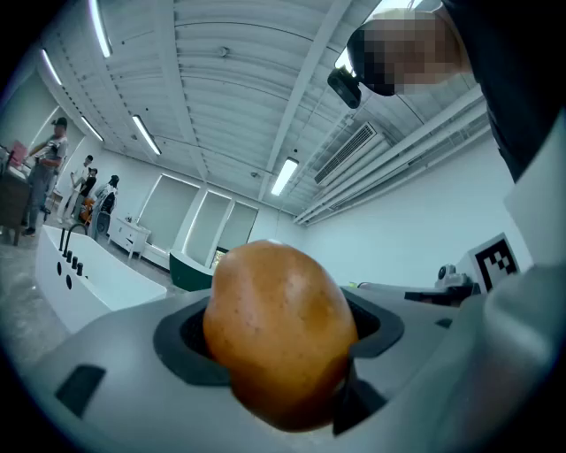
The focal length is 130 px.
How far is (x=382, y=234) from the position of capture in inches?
59.76

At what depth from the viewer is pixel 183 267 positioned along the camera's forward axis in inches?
90.25

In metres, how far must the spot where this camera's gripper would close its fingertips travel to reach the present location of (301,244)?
3.857

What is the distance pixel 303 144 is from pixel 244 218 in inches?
101.84

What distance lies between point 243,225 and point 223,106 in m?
2.820

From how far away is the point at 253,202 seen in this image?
3.815 metres

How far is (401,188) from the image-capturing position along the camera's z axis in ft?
4.631

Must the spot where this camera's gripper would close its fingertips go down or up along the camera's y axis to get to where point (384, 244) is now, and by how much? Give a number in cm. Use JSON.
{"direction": "down", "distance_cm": 20.8}

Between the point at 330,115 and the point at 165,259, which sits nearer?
the point at 330,115

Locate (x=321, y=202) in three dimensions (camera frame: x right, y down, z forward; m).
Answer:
(0.728, -0.420, 2.497)

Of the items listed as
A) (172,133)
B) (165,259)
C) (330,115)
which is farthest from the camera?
(165,259)

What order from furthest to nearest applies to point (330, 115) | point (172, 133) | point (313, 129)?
point (172, 133), point (313, 129), point (330, 115)

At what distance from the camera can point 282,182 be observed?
2.346 m

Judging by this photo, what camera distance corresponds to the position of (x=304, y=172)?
2.356 metres

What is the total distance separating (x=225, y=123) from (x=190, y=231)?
9.197ft

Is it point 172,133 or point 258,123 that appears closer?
point 258,123

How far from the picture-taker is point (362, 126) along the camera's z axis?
115.0cm

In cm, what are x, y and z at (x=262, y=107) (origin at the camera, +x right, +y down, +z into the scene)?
(-27.1, -147.8, 136.7)

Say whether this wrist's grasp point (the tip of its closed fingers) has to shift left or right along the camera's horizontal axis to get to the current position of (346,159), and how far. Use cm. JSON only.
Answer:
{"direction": "right", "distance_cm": 79.5}

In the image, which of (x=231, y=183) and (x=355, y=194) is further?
(x=231, y=183)

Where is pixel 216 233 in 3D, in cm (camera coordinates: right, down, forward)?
(-181.1, 24.8, 336.7)

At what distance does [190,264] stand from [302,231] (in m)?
3.068

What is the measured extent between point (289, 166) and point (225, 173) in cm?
202.9

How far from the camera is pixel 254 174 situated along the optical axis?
223.6 cm

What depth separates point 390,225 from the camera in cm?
144.2

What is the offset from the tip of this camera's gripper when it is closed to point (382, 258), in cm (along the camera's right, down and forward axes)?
(120.2, 37.4, 128.2)

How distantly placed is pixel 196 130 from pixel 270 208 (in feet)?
8.729
